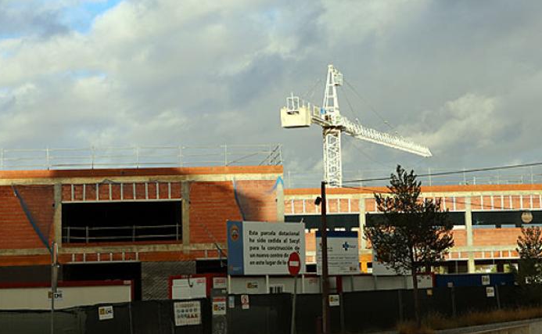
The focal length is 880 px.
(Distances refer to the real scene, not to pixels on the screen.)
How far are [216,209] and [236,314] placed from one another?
1978cm

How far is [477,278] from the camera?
5148cm

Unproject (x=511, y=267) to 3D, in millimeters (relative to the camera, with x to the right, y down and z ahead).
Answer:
(15978, 6659, 59345)

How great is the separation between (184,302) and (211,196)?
2083 centimetres

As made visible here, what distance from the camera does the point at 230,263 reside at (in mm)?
37146

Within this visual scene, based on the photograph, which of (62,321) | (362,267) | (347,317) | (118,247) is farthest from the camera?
(362,267)

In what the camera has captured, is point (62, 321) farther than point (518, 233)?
No

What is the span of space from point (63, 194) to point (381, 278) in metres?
19.0

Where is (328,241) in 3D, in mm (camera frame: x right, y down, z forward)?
(2741, 3534, 42066)

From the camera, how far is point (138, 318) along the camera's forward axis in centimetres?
2973

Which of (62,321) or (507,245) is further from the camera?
(507,245)

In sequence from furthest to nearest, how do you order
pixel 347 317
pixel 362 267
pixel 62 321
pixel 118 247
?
pixel 362 267 > pixel 118 247 > pixel 347 317 > pixel 62 321

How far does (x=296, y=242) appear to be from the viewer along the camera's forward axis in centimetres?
3903

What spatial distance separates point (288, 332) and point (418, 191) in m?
8.40

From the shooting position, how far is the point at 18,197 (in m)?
50.0

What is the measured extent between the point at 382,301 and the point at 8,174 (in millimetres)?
24350

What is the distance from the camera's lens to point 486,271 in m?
74.5

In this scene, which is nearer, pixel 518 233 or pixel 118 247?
pixel 118 247

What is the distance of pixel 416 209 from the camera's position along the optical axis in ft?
115

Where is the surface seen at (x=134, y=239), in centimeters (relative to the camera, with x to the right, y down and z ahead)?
(-797, 426, 5139)

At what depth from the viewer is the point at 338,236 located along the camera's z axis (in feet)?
143

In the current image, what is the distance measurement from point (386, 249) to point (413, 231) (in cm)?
141

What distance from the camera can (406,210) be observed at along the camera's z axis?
116ft
